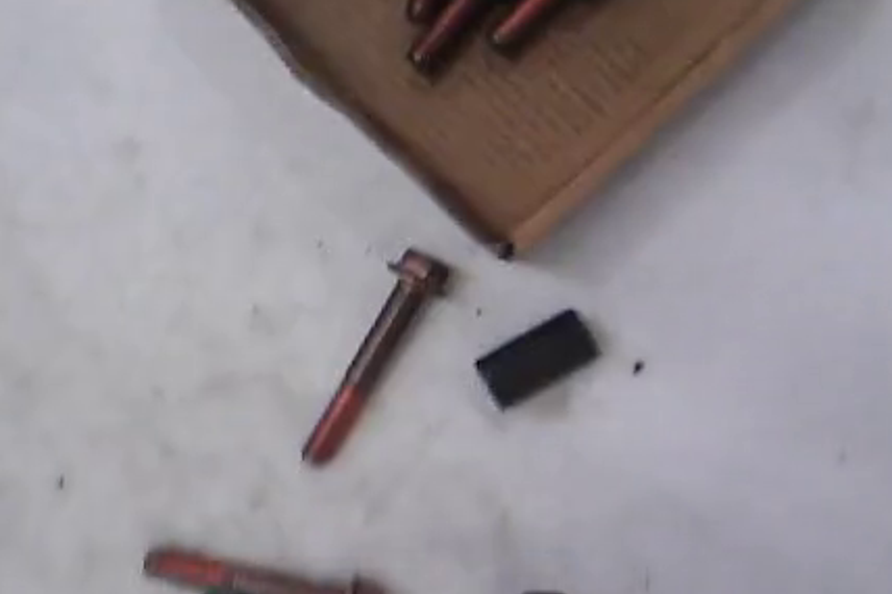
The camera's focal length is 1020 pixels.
The true width of the sleeve is 1.7 cm.
The longest side of the sleeve is approximately 3.3 cm.
The estimated depth of the cardboard box from the camera is 30.5 cm.
The camera is separated from the sleeve by 29.4 cm.
